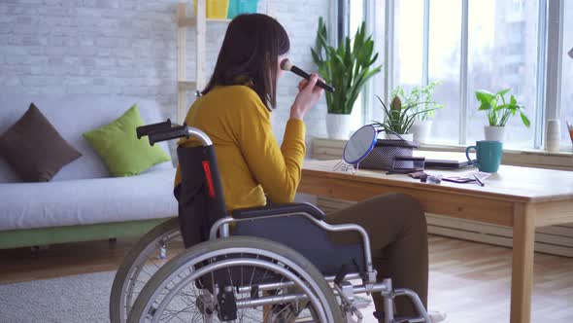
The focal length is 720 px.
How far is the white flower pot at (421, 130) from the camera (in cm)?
474.6
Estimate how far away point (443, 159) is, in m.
2.426
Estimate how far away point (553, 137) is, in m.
3.887
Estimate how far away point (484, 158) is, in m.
2.301
